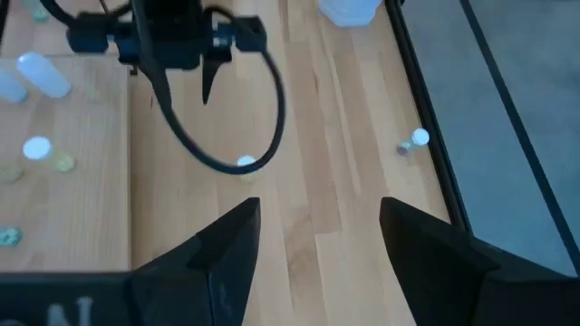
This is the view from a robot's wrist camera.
narrower than 2.2 centimeters, the bottle @ (34, 66)?
Options: No | Yes
Answer: No
distance from camera to the bottle @ (34, 66)?
Options: 60.5 centimeters | 36.2 centimeters | 101.0 centimeters
Answer: 36.2 centimeters
